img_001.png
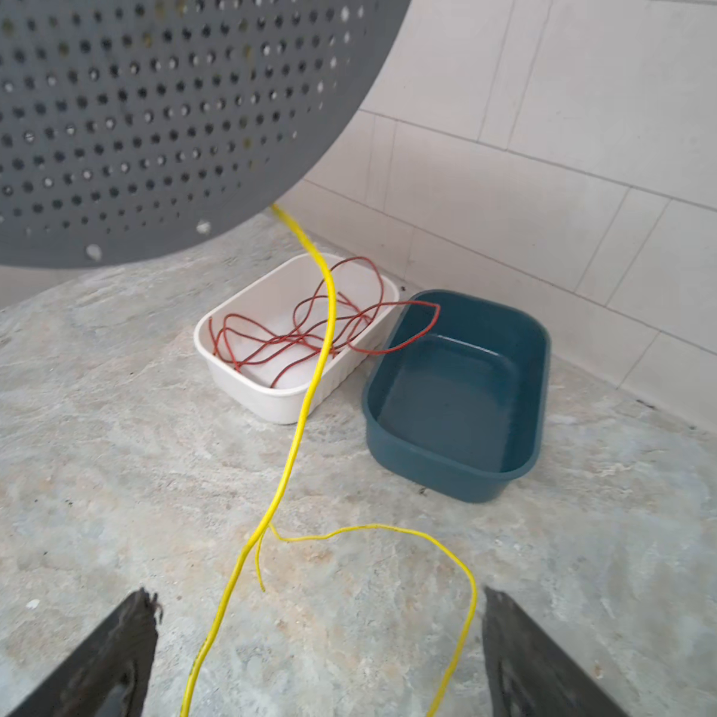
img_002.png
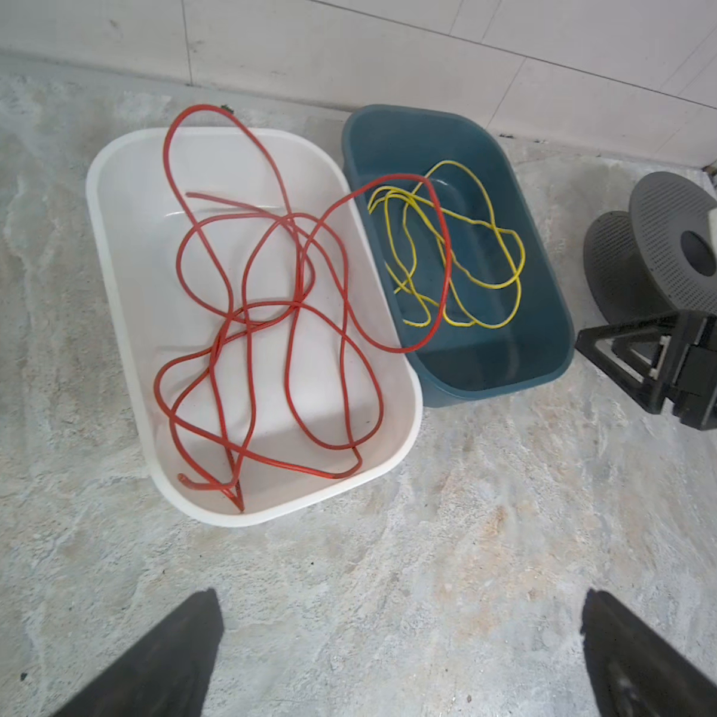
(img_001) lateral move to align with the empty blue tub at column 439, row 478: 11.7 cm right
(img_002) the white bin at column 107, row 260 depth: 22.5 cm
